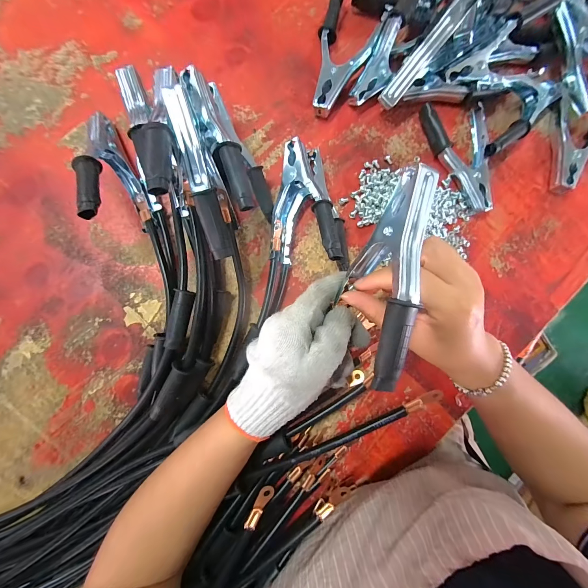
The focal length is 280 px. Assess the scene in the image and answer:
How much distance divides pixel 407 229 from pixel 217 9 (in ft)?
1.26

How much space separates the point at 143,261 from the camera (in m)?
0.32

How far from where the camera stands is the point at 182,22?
1.099 ft

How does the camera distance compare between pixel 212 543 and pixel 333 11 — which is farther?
pixel 333 11

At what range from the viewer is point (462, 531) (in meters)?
0.18

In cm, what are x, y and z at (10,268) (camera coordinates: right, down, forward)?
(-31.3, -2.8, 30.8)

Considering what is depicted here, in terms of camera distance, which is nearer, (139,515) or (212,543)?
(139,515)

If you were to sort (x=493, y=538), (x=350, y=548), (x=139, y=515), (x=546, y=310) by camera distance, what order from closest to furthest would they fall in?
(x=493, y=538) → (x=350, y=548) → (x=139, y=515) → (x=546, y=310)

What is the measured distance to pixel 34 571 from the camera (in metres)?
0.28

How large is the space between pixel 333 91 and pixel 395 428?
411 mm

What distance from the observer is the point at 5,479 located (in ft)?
0.99

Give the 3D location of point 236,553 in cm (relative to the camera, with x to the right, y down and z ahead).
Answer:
(-5.7, 25.6, 27.5)

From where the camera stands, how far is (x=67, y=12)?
1.057 ft

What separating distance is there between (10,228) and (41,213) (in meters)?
0.04

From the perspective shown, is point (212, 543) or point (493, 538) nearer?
point (493, 538)

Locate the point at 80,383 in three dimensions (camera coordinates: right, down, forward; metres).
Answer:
(-0.239, 0.100, 0.312)

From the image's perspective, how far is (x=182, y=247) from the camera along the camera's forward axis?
0.971 ft

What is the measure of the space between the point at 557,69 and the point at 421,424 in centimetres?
49.9

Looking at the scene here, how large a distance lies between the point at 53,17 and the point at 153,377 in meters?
0.43

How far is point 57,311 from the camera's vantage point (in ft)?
1.02

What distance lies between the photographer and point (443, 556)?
177 millimetres

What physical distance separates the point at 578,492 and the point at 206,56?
581 millimetres

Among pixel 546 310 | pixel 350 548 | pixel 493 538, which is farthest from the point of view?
pixel 546 310
